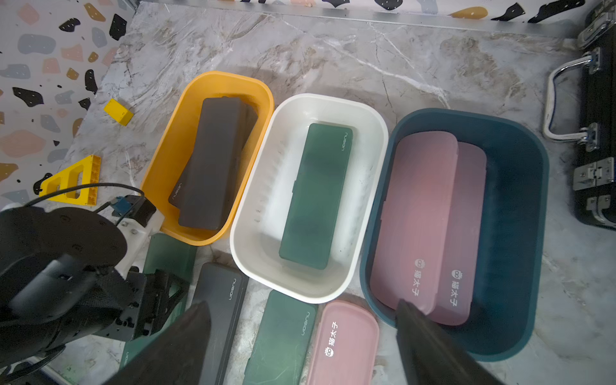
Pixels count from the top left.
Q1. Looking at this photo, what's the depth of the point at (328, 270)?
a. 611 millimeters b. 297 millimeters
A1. b

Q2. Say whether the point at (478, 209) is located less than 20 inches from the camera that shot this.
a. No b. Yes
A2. b

